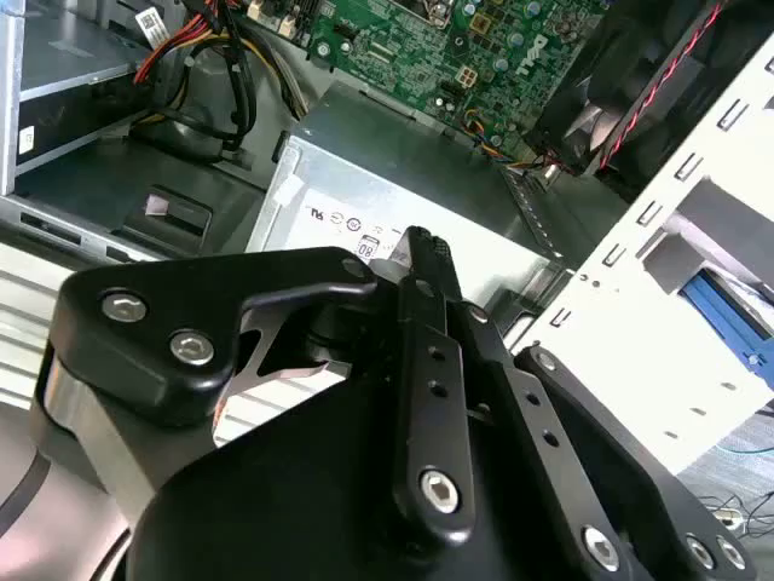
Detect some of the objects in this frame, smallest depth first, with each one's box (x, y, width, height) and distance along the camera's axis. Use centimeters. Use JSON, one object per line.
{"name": "black cooling fan", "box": [528, 0, 246, 199], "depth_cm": 20.1}
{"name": "black cable bundle", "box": [239, 19, 61, 101], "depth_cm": 29.6}
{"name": "green motherboard", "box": [307, 0, 301, 160], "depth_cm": 29.9}
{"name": "black cable bundle", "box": [133, 0, 125, 163], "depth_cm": 31.8}

